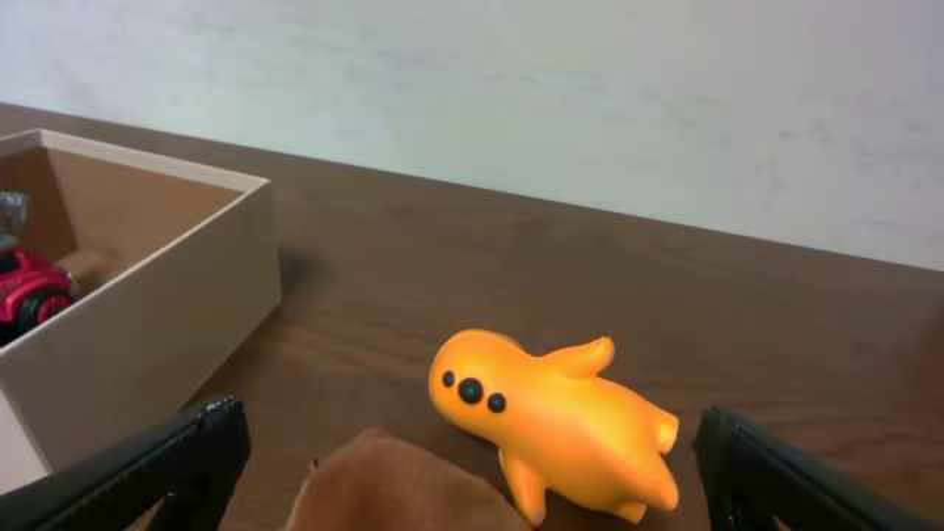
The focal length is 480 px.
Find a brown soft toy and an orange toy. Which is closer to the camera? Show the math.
Brown soft toy: at (381, 487), depth ≈ 19.3 cm
Orange toy: at (578, 432), depth ≈ 23.6 cm
Compare the depths: 19.3 < 23.6
Closer to the camera: brown soft toy
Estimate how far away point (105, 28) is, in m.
0.578
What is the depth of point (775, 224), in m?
0.593
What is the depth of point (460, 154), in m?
0.602
